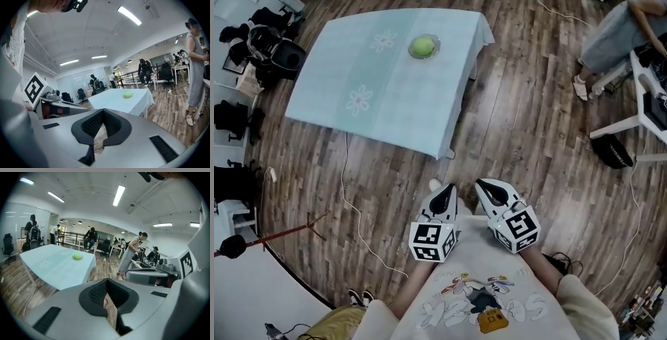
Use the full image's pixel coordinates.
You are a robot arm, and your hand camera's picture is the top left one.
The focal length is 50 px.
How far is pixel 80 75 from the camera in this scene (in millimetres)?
3785

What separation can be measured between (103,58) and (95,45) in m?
1.67

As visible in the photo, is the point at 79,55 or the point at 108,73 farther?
the point at 108,73

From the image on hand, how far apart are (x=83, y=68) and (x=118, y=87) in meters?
3.50

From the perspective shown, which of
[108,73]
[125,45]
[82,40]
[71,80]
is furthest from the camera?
[108,73]

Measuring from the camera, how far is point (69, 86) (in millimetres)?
3401

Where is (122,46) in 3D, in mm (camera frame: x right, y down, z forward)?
(1390, -2882, 3137)

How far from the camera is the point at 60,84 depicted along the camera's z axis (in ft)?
10.22

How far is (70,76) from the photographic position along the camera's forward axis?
3.45 metres

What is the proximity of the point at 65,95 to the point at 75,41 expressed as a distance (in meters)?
3.16

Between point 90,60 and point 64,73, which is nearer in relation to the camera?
point 64,73

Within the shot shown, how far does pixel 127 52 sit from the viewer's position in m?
3.08

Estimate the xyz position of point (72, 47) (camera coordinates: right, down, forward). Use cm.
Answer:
(-197.9, -231.8, 236.3)

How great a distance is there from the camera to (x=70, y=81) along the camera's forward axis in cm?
344.0

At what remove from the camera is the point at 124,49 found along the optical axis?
311.2 cm

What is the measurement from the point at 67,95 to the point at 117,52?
488.8cm

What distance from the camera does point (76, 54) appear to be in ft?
9.98

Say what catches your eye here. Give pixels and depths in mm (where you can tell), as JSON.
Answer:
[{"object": "vegetable", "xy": [127, 95], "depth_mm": 660}, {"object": "person", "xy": [197, 75]}]
